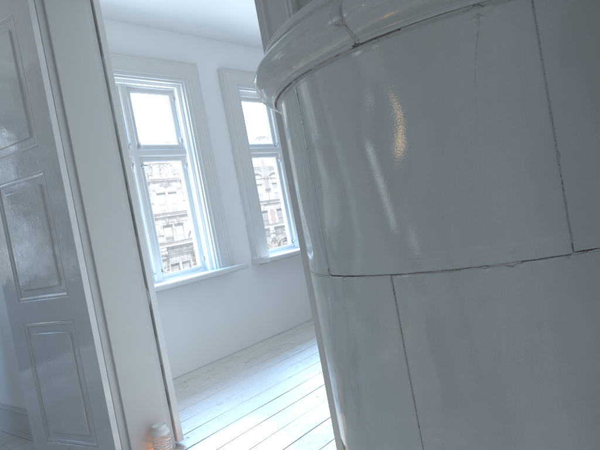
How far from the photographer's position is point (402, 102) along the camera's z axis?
0.67 metres

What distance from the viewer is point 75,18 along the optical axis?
253 centimetres

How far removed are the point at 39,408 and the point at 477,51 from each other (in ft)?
9.27

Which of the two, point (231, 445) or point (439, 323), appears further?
point (231, 445)

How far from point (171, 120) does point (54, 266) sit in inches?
87.7

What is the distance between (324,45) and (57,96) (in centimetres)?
211

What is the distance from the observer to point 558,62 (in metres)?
0.61

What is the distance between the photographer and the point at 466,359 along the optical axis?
2.21 feet

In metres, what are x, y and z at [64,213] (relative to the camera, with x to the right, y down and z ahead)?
(-1.09, -0.10, 2.40)

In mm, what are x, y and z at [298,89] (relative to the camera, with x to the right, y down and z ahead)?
(-2, -228, 818)

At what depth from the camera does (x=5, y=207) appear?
8.70ft

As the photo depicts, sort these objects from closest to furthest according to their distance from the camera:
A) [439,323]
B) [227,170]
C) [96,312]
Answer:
[439,323] < [96,312] < [227,170]

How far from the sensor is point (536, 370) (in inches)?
25.2

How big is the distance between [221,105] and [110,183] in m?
2.40

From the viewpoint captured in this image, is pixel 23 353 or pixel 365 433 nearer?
pixel 365 433

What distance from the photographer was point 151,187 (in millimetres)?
4183

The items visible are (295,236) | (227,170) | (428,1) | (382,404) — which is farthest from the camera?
(295,236)

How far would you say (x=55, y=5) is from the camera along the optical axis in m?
2.46

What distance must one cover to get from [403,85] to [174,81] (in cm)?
400

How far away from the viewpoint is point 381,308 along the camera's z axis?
2.43 feet

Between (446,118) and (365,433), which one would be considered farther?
(365,433)

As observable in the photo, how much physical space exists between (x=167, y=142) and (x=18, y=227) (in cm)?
192

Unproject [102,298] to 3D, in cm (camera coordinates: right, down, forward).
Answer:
(-94, 30, 246)
